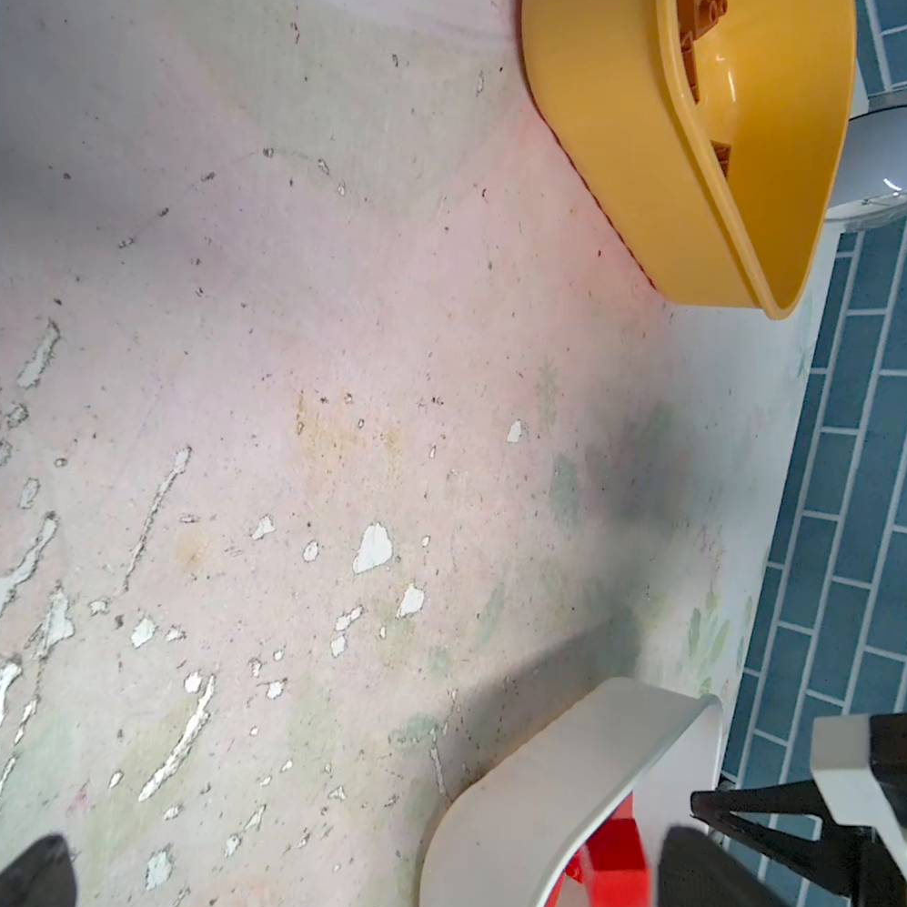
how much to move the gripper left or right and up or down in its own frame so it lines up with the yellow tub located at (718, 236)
15.9 centimetres to the right, 6.0 centimetres up
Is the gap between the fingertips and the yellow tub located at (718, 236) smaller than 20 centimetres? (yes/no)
no
